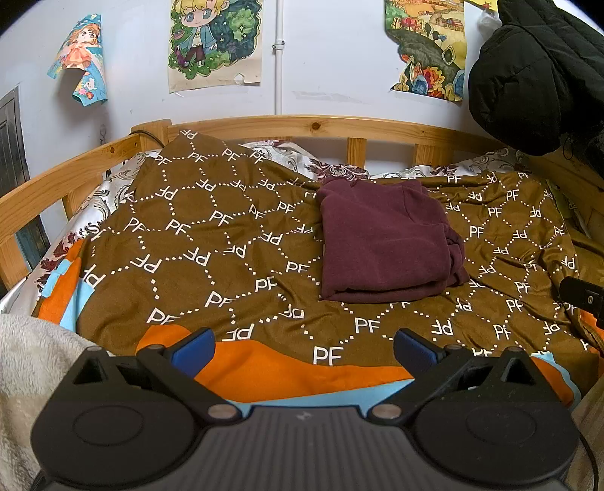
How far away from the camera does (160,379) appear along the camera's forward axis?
7.0 centimetres

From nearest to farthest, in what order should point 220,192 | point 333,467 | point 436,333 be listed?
point 333,467 → point 436,333 → point 220,192

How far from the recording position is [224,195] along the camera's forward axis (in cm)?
46.3

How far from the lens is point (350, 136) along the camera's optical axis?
0.655m

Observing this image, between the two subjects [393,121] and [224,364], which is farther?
[393,121]

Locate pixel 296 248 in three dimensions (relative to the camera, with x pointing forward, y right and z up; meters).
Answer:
(0.452, -0.014, 0.024)

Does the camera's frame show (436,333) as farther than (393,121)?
No

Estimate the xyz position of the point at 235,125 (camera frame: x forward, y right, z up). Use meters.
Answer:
(0.625, -0.174, 0.344)

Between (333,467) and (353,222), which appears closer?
(333,467)

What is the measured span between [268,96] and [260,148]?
178 millimetres

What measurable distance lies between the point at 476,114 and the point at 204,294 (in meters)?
0.639

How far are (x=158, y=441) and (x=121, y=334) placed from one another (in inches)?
9.70

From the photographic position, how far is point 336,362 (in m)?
0.290

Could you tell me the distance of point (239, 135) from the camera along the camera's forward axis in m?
0.639

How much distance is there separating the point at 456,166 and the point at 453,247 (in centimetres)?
41.8

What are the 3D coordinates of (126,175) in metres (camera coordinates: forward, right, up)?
(0.450, -0.350, 0.173)

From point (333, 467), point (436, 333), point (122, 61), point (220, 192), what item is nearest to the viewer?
point (333, 467)

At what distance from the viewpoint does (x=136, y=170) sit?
1.500 feet

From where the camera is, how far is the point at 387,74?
2.028ft

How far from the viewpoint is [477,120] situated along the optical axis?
1.581 ft

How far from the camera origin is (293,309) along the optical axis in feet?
1.106

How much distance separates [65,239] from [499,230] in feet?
2.478

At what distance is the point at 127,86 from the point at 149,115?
0.428 ft
